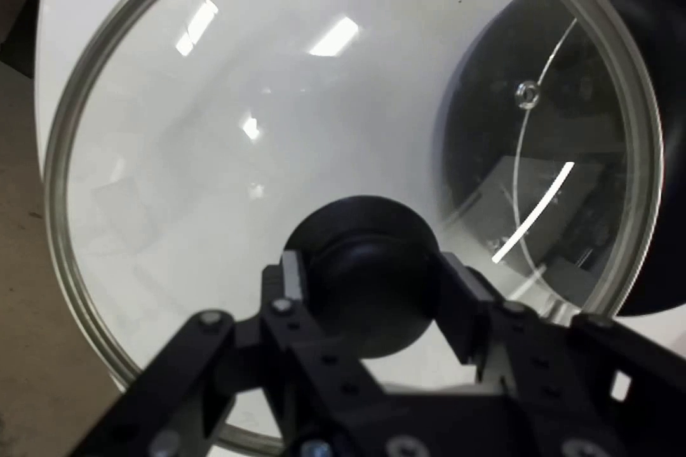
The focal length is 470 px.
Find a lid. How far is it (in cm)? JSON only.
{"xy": [252, 110], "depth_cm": 34.1}
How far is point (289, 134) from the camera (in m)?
0.352
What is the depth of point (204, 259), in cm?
37.5
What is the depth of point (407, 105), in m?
0.357
